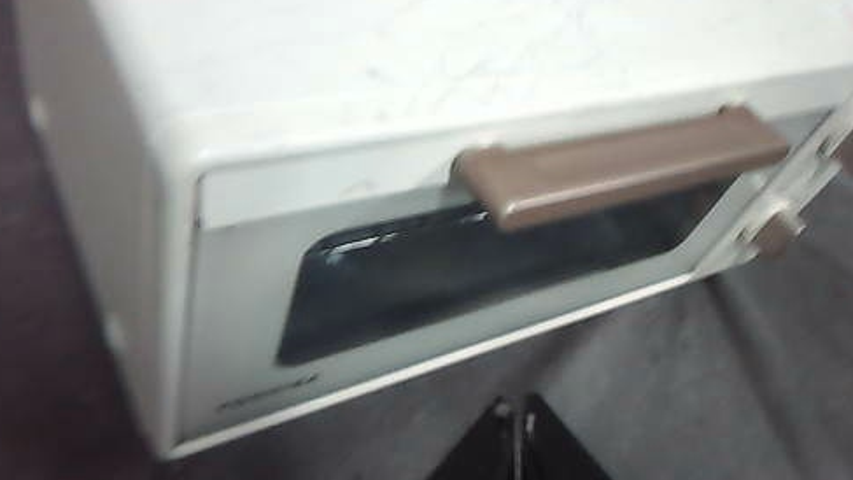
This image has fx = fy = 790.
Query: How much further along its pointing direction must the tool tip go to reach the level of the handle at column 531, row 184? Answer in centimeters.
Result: 12
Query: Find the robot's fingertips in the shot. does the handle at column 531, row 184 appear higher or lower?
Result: higher
